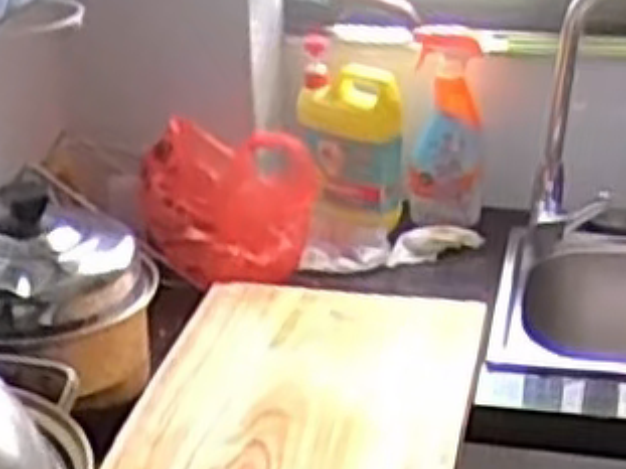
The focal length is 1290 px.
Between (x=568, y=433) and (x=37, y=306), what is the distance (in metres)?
0.572

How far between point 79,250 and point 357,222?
0.496 m

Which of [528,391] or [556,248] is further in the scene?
[556,248]

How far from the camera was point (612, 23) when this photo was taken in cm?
168.9

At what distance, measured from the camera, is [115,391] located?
50.30 inches

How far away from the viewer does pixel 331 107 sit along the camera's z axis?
1708mm

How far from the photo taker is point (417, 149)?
1.655 meters

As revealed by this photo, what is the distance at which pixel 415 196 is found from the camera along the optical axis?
1.715 m

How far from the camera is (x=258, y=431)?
4.096 feet

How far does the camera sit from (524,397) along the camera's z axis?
1.404 metres

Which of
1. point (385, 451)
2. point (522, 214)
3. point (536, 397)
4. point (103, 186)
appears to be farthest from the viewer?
point (522, 214)

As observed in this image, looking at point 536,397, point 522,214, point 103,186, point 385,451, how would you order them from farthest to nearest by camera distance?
point 522,214
point 103,186
point 536,397
point 385,451

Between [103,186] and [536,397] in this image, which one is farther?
[103,186]

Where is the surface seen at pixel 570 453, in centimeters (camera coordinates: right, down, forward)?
(28.2, 24.0, 138.8)

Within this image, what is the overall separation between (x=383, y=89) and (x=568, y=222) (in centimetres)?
30.9

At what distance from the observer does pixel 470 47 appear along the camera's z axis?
165.7 centimetres

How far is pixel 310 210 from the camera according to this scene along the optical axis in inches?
64.73

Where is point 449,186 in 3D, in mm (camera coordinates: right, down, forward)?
(183, -65, 1719)

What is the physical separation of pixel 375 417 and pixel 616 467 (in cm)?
29.8

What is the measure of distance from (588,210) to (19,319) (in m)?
0.810

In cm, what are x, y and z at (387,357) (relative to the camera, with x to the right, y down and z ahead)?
(8.2, 13.5, 141.2)

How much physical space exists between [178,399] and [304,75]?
1.893 ft
